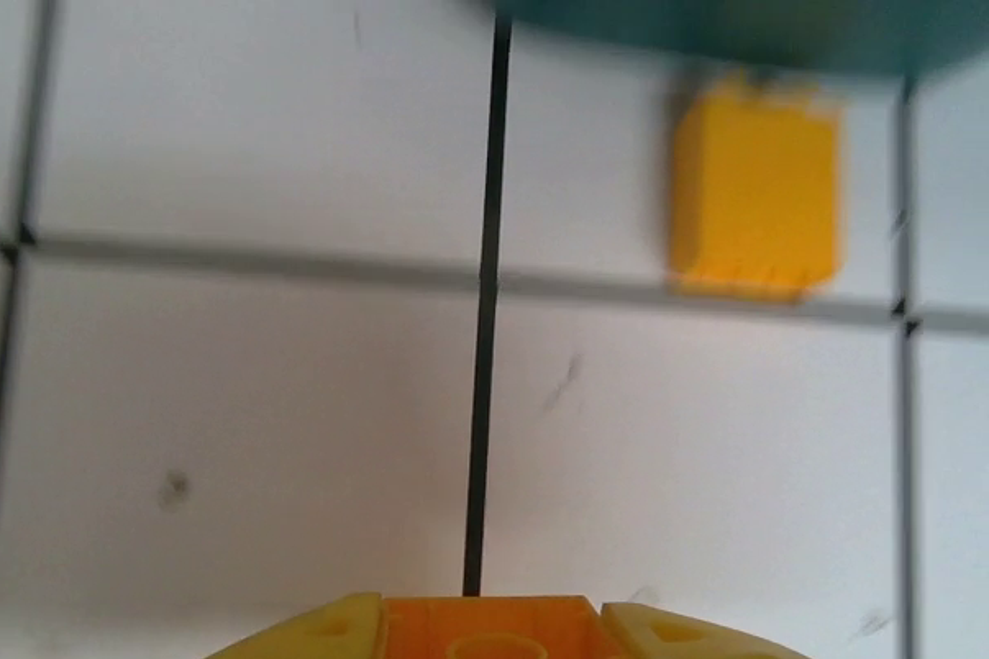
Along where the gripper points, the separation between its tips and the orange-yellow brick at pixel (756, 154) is 0.08 metres.
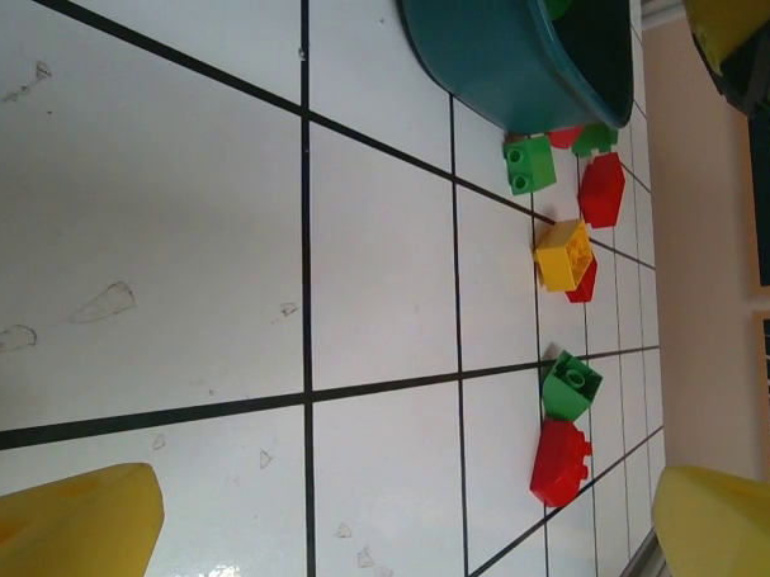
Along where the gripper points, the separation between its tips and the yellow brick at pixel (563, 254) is 0.23 metres.
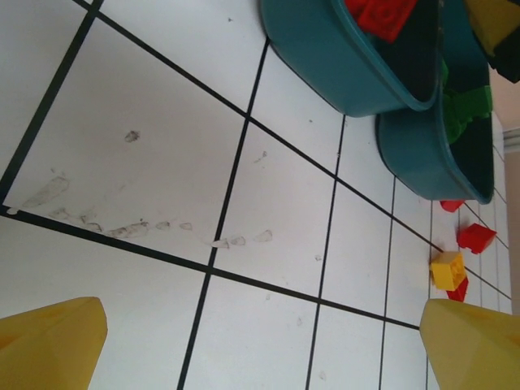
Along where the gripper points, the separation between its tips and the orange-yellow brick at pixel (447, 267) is 0.22 metres.
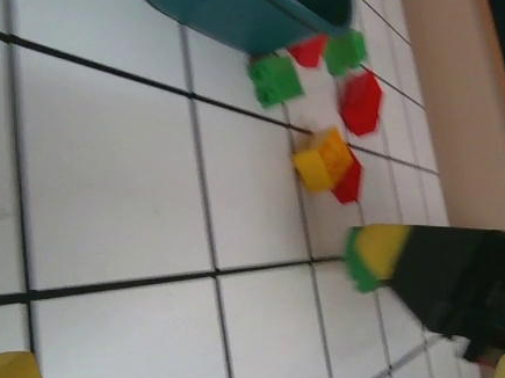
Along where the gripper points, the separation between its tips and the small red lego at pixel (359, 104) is 0.35 metres.
